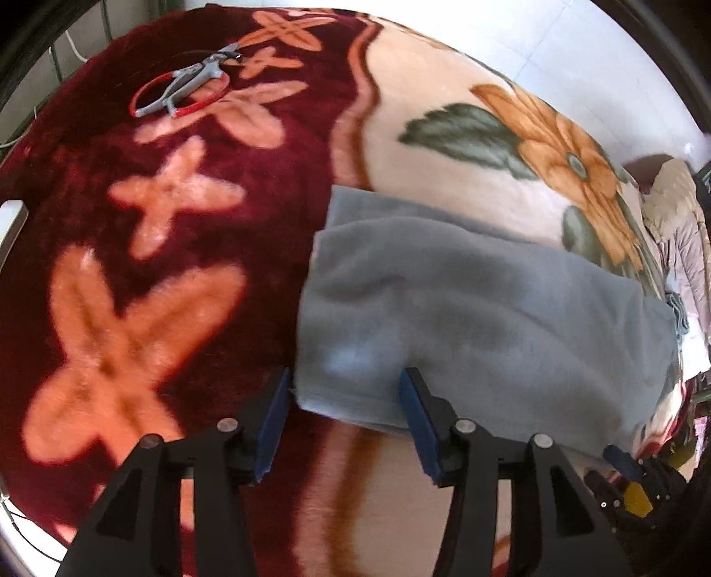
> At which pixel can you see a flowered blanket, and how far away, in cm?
(x=133, y=311), 11.2 cm
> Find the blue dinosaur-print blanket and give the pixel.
I can't find the blue dinosaur-print blanket in this picture.
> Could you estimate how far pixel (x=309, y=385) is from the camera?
Approx. 11.5 cm.
